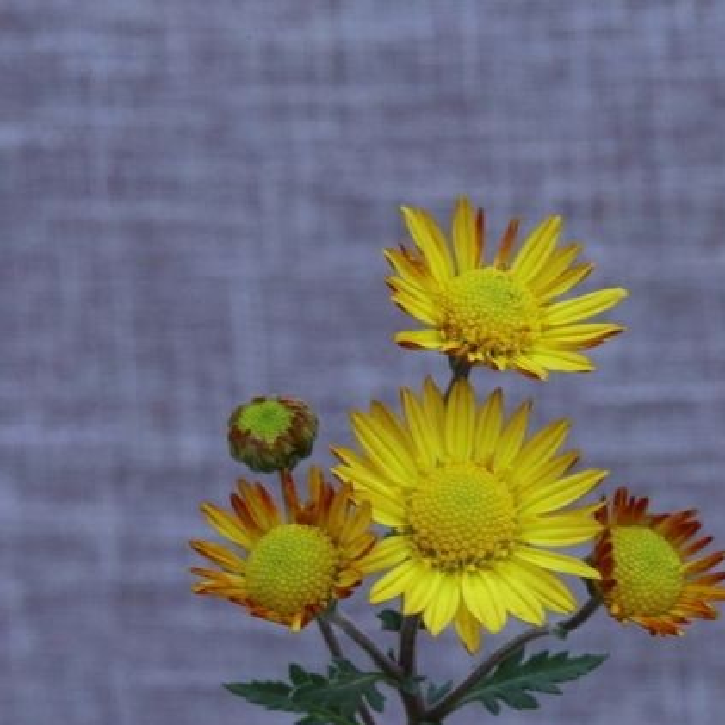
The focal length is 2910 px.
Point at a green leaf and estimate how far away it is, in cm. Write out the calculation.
Location: (319, 696)
Opposite edges: (224, 686), (383, 701)
Span in pixels = sqrt((383 - 224)^2 + (701 - 686)^2) = 160 px
Physical span: about 2.2 cm
Distance = focal length * physical span / span in pixels = 2910 * 2.2 / 160 = 40.0 cm
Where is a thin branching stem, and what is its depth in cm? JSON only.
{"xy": [362, 705], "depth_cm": 41.7}
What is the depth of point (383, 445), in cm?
40.8
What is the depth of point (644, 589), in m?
0.41
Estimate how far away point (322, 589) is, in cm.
40.2
